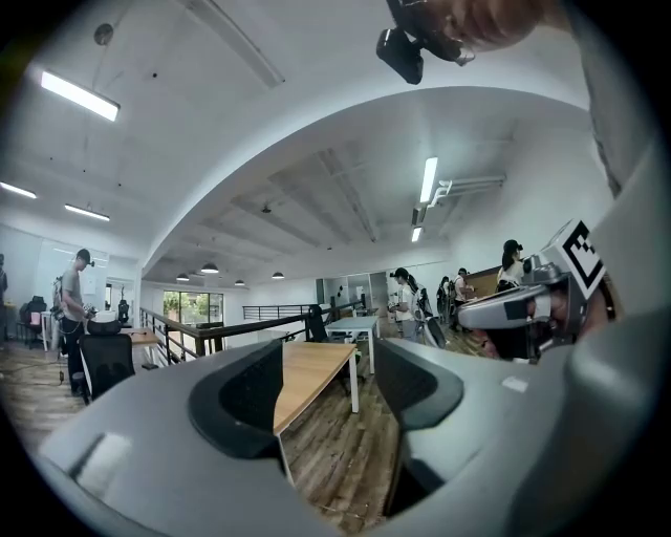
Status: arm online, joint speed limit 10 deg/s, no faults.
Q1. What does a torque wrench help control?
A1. how tightly a bolt is turned

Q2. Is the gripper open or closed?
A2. open

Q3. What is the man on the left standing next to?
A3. a black office chair

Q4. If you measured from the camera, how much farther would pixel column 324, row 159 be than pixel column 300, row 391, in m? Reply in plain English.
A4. Estimated 1.72 meters.

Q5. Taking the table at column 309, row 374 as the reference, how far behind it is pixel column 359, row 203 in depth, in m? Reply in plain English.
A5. Something like 2.84 meters.

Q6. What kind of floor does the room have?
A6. wood-look flooring

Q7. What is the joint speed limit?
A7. 10 deg/s

